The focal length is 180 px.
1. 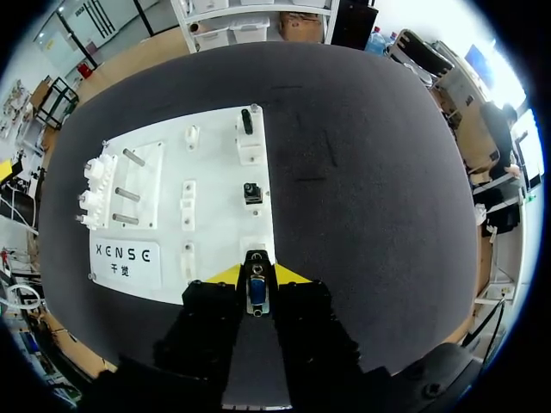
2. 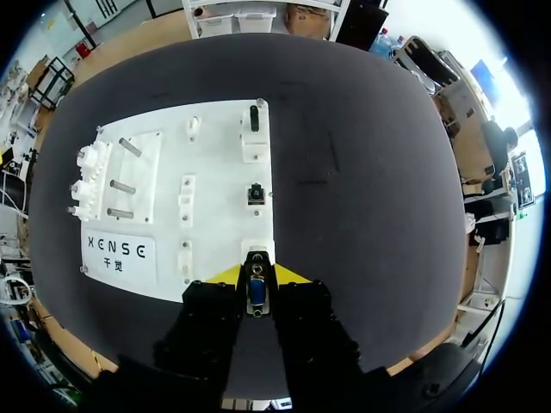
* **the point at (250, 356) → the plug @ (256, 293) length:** 16.3 cm.
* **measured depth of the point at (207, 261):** 18.1 cm.
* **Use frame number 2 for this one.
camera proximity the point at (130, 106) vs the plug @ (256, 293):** The plug @ (256, 293).
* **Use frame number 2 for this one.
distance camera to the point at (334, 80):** 24.3 cm.
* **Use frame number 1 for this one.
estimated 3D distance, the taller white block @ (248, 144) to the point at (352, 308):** 22.8 cm.
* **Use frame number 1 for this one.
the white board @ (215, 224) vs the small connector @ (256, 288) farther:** The white board.
